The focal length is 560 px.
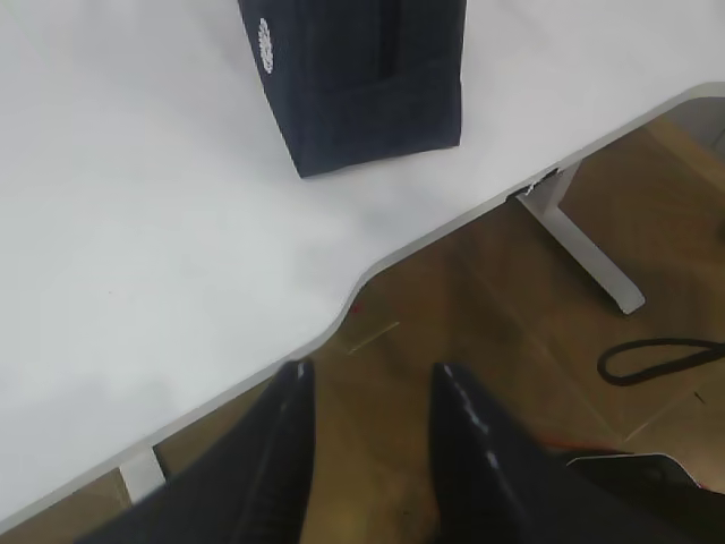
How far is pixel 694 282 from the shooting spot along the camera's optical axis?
118.2cm

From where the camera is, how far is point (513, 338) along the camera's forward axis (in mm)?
1111

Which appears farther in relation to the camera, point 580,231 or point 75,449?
point 580,231

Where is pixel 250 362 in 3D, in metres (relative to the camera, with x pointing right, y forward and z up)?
(-0.066, 0.332, -0.065)

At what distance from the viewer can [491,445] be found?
0.083m

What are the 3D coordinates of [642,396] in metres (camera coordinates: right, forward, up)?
(0.535, 1.073, -0.272)

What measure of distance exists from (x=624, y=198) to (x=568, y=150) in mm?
974

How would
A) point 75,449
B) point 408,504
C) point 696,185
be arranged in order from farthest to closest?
point 696,185 > point 408,504 > point 75,449

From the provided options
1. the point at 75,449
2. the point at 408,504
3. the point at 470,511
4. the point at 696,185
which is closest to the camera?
the point at 470,511

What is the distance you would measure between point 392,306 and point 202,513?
107.5 cm

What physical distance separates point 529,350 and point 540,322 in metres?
0.067

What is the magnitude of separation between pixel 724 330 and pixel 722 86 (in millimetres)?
850

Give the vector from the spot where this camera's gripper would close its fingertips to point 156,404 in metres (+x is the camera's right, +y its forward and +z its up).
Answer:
(-0.119, 0.198, -0.054)

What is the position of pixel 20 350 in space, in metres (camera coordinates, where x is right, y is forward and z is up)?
(-0.202, 0.333, -0.058)

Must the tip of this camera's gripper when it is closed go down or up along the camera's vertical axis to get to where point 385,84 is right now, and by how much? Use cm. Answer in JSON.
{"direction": "up", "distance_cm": 13.3}

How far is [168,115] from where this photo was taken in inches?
17.01

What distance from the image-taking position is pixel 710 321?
1.140 m

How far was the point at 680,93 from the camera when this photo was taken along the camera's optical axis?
452mm

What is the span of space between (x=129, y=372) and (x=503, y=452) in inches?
11.58

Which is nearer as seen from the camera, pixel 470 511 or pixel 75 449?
pixel 470 511

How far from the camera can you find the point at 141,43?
0.473 metres

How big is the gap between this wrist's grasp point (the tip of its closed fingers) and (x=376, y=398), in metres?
0.948

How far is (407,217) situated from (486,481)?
31.7 cm

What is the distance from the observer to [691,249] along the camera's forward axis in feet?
4.001

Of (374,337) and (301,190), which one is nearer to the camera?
(301,190)

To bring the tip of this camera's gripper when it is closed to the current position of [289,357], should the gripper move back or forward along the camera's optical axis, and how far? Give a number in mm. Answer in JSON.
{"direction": "forward", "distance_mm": 215}

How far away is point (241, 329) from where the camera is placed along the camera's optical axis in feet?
1.123
